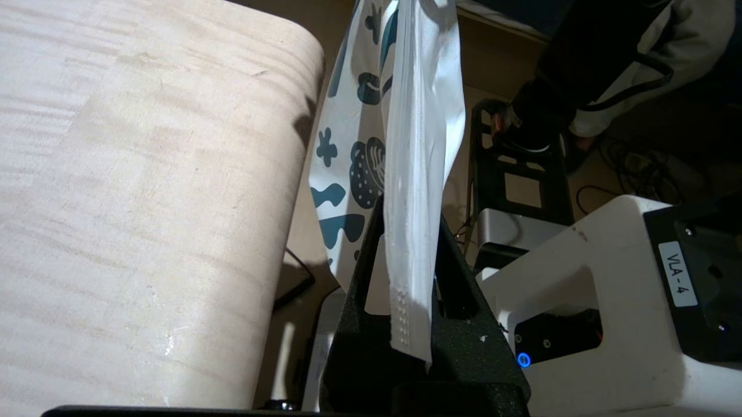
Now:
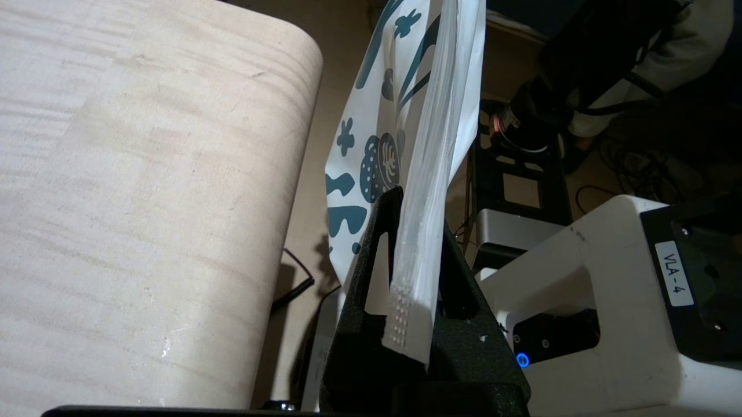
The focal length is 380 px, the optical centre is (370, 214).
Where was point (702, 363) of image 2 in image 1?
[706, 364]
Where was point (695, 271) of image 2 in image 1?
[699, 272]
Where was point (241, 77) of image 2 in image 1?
[244, 76]
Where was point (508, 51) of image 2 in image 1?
[509, 51]
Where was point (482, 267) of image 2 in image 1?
[483, 267]
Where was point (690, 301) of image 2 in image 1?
[693, 301]
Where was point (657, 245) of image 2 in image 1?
[661, 246]
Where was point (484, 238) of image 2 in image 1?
[486, 238]
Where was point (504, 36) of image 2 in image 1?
[507, 36]
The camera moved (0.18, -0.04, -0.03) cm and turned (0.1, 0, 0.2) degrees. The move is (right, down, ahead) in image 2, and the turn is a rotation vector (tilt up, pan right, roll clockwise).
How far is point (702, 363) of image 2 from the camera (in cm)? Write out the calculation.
In image 1: (706, 364)
Lens distortion: small
Corrected for the turn = (706, 364) rotated by (-0.1, 0, -0.2) degrees = (707, 364)
Disparity in x = 707 - 702 = 5 px, too small to triangulate
Depth by eye: about 20.4 cm
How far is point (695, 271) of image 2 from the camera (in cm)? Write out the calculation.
In image 1: (699, 272)
Lens distortion: small
Corrected for the turn = (699, 272) rotated by (-0.1, 0, -0.2) degrees = (699, 272)
Disparity in x = 699 - 695 = 4 px, too small to triangulate
Depth by eye: about 21.8 cm
